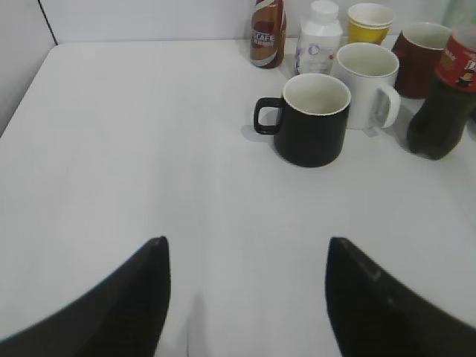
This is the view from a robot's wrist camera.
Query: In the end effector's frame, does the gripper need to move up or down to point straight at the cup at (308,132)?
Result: down
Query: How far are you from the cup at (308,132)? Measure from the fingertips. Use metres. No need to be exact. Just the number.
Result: 0.31
